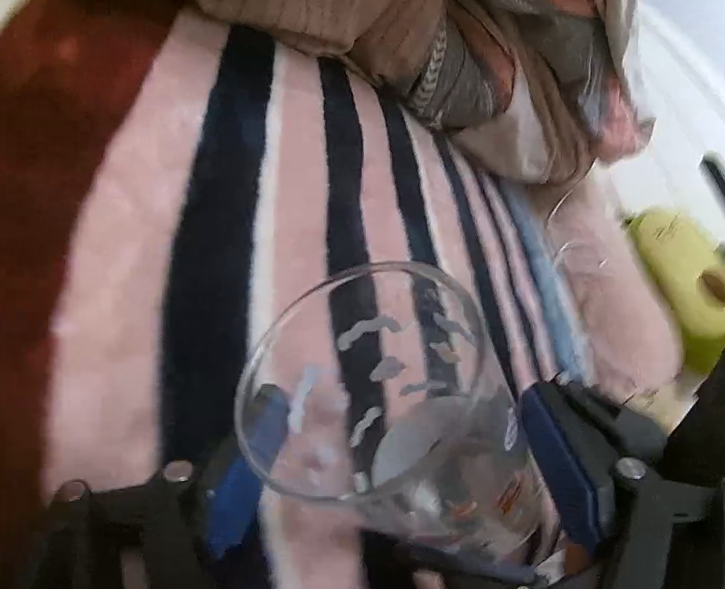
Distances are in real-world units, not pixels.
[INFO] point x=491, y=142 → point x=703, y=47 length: 1.133 meters
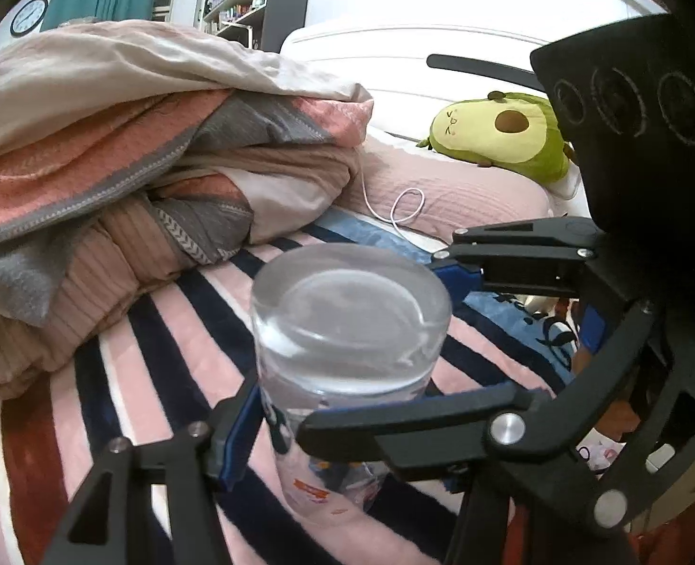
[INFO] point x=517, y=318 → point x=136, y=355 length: 0.390 meters
